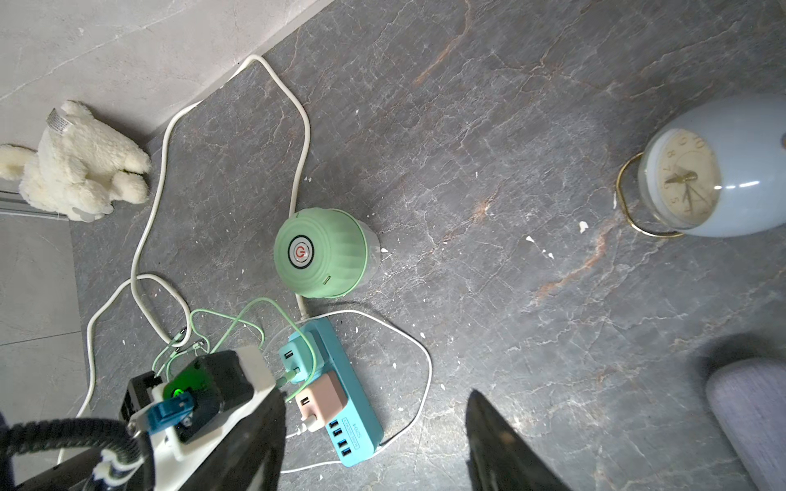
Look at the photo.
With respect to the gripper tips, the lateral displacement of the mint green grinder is 4.8 cm left.
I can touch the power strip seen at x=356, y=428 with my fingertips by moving 2.7 cm left, 22.5 cm down and 13.0 cm forward.
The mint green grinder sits 24.1 cm from the camera.
